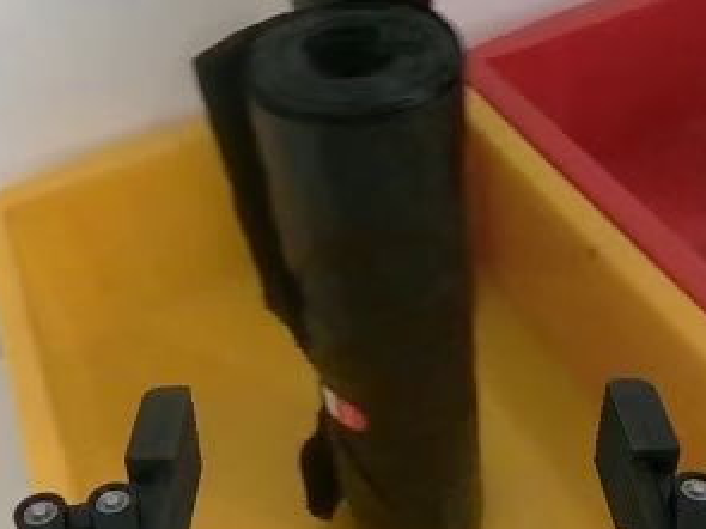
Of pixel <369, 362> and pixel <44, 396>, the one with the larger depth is pixel <44, 396>.
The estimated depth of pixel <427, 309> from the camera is 216 mm.
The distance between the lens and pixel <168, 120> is 374 mm.
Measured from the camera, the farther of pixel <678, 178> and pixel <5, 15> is pixel <678, 178>.
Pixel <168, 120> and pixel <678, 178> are 216 mm apart.
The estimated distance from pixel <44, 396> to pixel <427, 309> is 124 mm.
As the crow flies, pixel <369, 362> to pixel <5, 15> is 192 mm.
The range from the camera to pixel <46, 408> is 269 mm.
